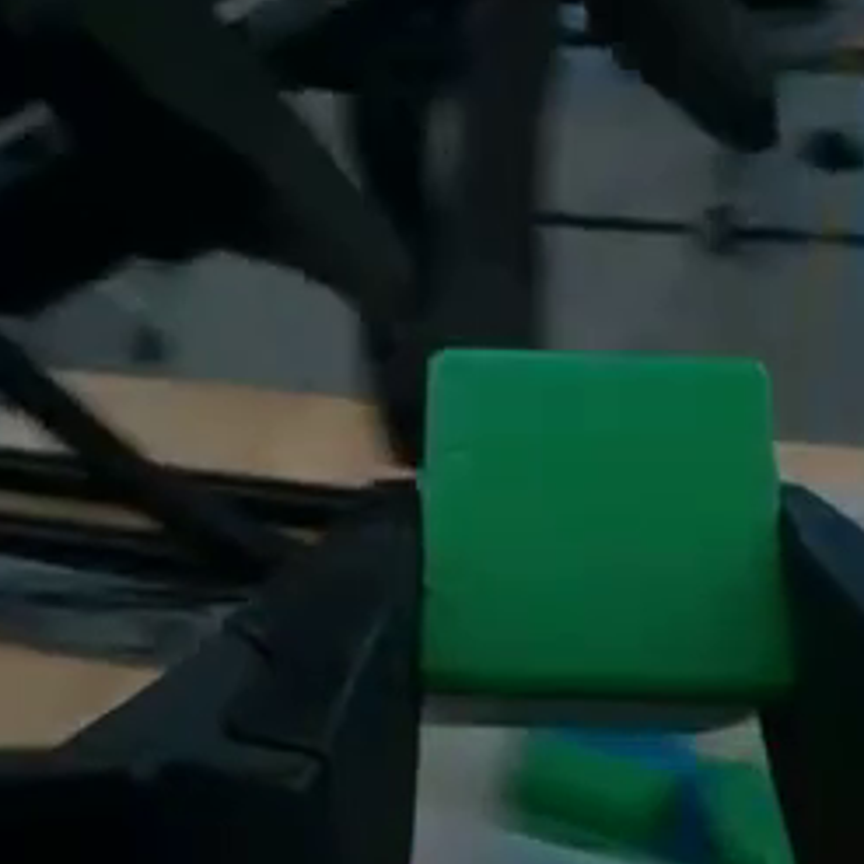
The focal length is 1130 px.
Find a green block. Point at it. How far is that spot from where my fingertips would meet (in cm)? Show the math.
Where the fingertips would meet: at (593, 533), depth ≈ 10.9 cm
Green block: at (603, 529), depth ≈ 8.7 cm
Forward = object depth − fingertip depth = 8.7 − 10.9 = -2.2 cm
Right of the fingertips ≈ -0.1 cm
Down from the fingertips ≈ -0.4 cm
Total distance = √(forward² + right² + down²) = √((-2.2)² + (-0.1)² + (-0.4)²) = 2.2 cm
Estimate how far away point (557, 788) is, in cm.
44.6
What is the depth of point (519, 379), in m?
0.093
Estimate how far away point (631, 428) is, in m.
0.091
